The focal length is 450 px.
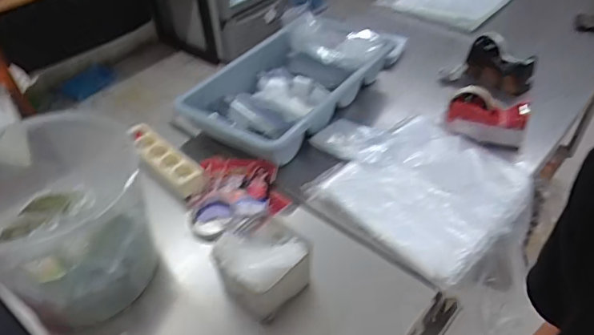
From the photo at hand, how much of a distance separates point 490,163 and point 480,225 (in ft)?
0.553

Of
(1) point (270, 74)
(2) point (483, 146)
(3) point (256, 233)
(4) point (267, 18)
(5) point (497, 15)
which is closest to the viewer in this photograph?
(3) point (256, 233)

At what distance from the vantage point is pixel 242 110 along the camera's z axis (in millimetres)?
974

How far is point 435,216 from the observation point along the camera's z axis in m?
0.792

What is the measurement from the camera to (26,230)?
66.4cm

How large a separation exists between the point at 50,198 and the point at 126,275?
0.599 ft

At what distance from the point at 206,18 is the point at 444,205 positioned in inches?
92.92

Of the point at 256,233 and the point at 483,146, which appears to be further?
the point at 483,146

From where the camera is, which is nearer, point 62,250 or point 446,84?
point 62,250

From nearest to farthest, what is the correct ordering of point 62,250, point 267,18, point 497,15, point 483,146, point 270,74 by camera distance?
1. point 62,250
2. point 483,146
3. point 270,74
4. point 497,15
5. point 267,18

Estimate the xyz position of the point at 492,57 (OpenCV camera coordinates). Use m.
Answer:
(0.473, -0.266, 1.097)

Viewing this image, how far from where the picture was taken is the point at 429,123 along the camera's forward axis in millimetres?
968

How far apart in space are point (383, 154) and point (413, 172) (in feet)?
0.226

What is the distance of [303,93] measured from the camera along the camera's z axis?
1021 mm

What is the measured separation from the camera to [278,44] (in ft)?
3.729

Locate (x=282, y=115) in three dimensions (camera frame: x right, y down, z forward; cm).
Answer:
(-3.0, -11.3, 97.6)

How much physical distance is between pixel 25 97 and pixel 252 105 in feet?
4.799

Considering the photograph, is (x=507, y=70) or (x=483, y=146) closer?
(x=483, y=146)

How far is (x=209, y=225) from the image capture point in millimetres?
807

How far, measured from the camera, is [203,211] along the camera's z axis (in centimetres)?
83.0

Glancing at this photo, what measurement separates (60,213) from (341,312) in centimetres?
44.7

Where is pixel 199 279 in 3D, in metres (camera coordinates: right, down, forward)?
(-0.170, 0.196, 0.795)

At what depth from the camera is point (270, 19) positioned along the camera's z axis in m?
2.776
